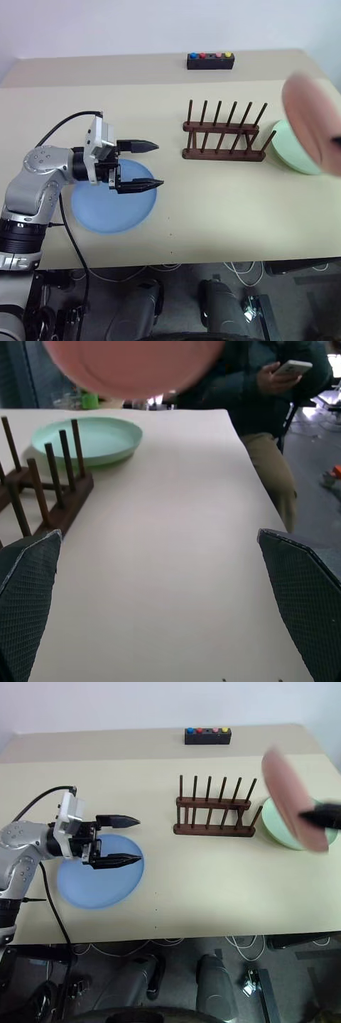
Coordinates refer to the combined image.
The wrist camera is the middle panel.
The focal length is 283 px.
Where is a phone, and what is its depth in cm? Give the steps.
Location: (293, 367)
Endpoints: (279, 367), (312, 366)
Size in the image = √((312 − 279)² + (367 − 366)²) = 33 px
Real size ≈ 8.7 cm
Distance = focal length × real size ÷ size in the image = 283 × 8.7 ÷ 33 = 74.6 cm
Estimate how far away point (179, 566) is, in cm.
27.3
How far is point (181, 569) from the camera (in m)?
0.27
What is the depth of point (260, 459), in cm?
90.6
